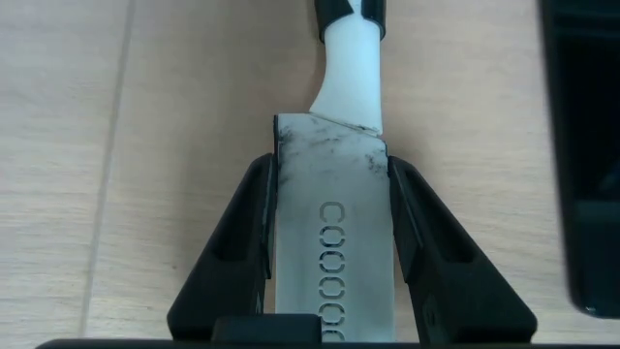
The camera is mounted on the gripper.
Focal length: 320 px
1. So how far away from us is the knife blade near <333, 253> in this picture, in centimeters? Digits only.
11.6
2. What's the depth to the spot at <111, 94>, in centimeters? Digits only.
14.9
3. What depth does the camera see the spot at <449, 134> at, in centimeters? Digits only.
15.3
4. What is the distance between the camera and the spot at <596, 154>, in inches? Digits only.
6.0
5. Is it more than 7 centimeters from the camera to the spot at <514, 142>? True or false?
true
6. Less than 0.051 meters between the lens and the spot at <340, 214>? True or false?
false
